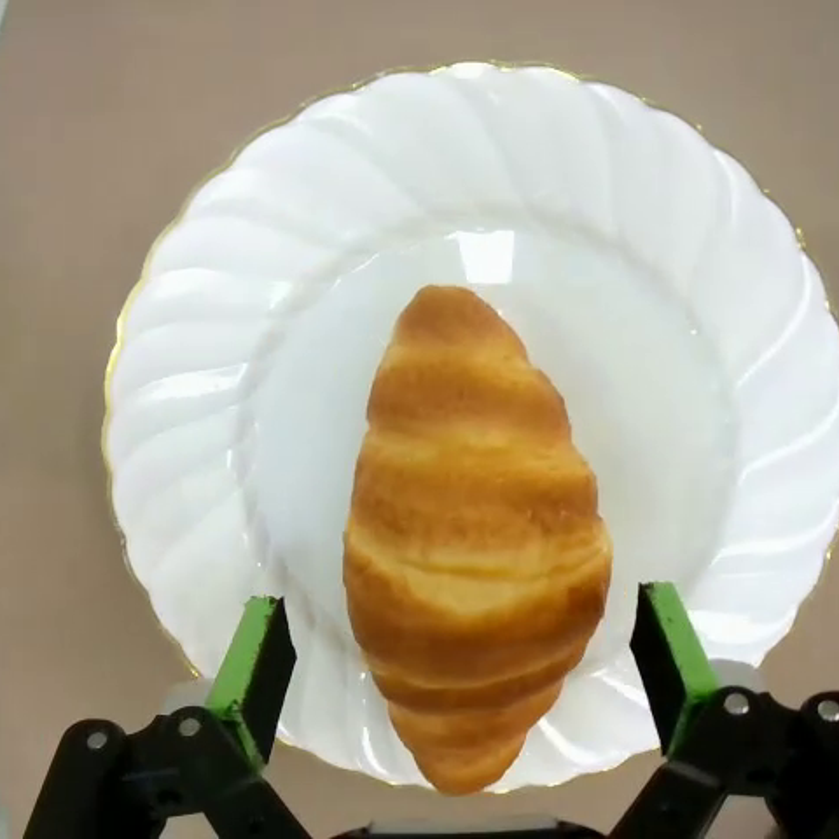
width of the golden-brown croissant bread at x=476, y=542?
(a) 19.5 centimeters
(b) 6.5 centimeters
(c) 11.3 centimeters
Answer: (b)
Estimate, in the real 3D scene, the distance from the scalloped white plate at x=656, y=284 to the golden-brown croissant bread at x=476, y=542.
(a) 8.6 centimeters
(b) 5.2 centimeters
Answer: (a)
